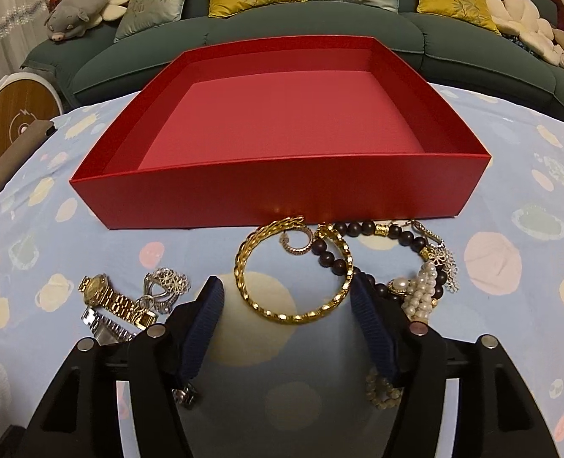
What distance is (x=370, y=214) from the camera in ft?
0.456

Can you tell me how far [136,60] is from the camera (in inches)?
26.74

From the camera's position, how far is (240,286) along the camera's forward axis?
125mm

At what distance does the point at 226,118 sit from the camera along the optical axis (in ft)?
0.735

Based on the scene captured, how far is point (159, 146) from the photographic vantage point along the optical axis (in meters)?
0.208

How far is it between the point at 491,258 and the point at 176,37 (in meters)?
1.000

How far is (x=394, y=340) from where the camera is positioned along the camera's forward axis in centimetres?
6.9

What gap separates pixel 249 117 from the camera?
0.221 meters

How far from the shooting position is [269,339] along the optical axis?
0.112 m

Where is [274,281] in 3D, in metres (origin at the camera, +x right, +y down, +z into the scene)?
(-0.004, 0.026, 0.129)

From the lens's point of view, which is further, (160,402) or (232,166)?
(232,166)

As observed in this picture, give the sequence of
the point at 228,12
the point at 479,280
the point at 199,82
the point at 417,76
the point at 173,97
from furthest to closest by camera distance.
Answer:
1. the point at 228,12
2. the point at 199,82
3. the point at 173,97
4. the point at 417,76
5. the point at 479,280

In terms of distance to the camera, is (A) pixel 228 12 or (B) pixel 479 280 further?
(A) pixel 228 12

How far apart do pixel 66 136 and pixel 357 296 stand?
0.422 m

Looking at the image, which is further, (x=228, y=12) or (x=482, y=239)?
(x=228, y=12)

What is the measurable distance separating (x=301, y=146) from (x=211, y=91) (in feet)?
0.517

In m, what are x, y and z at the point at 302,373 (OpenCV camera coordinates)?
(0.009, 0.064, 0.102)

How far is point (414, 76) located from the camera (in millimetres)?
163

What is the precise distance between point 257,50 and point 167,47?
674 mm

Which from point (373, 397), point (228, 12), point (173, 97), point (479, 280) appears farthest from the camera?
point (228, 12)

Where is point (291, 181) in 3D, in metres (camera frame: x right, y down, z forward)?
(0.004, -0.022, 0.119)

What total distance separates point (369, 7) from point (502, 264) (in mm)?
1046

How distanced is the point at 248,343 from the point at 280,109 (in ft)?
0.658
